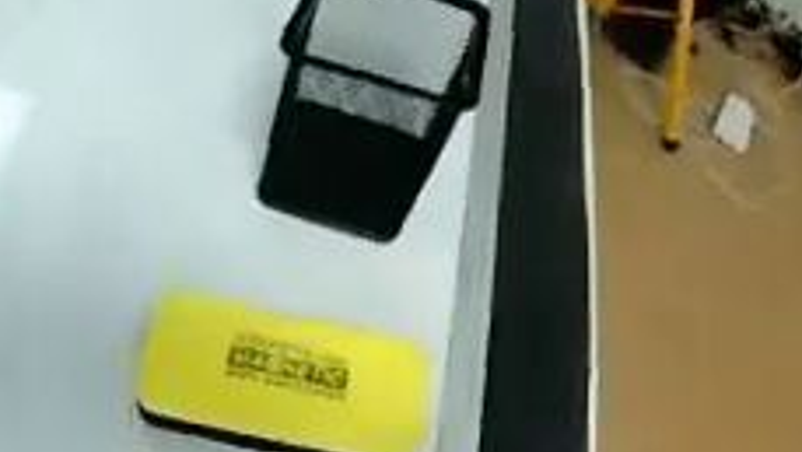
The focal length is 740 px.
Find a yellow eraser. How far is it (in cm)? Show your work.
Pixel: (239, 376)
Endpoints: (144, 352), (428, 416)
Apparent size = sqrt((428 - 144)**2 + (416 - 352)**2) = 291 px
True size ~ 11.0 cm
Distance from the camera = focal length * true size / apparent size = 740 * 11.0 / 291 = 28.0 cm
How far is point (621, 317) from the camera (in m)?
1.468
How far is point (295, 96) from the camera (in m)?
0.276
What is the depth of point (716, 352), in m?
1.506
